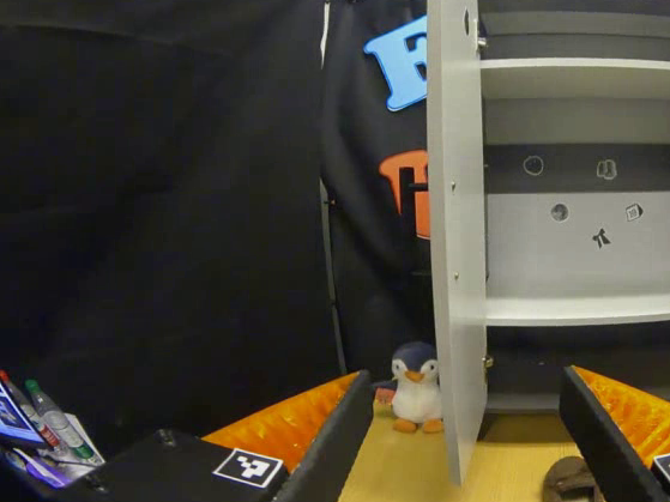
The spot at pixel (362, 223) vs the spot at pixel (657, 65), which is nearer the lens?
spot at pixel (657, 65)
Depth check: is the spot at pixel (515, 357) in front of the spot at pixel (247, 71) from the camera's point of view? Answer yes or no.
Yes.
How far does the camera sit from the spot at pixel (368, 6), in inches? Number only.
41.5
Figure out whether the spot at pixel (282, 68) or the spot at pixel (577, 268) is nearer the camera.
spot at pixel (577, 268)
